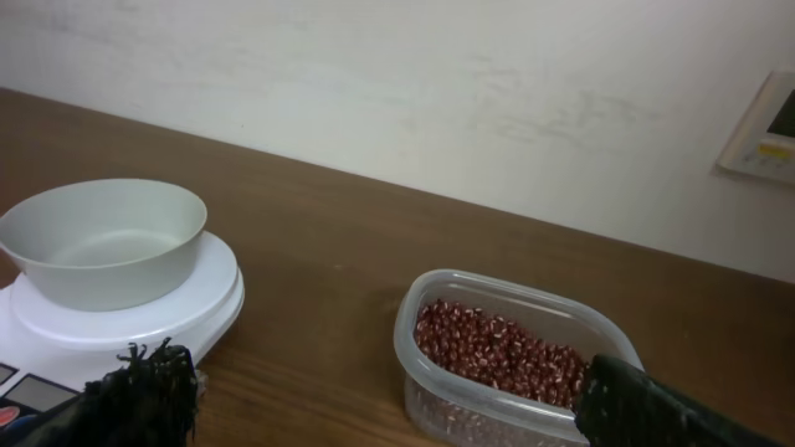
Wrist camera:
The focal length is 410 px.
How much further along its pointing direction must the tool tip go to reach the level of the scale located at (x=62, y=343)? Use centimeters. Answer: 12.0 cm from the fingertips.
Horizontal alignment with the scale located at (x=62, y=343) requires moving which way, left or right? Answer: left
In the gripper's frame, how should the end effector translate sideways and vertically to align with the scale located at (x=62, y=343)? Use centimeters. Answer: Shift 20.5 cm to the left and 9.8 cm down.
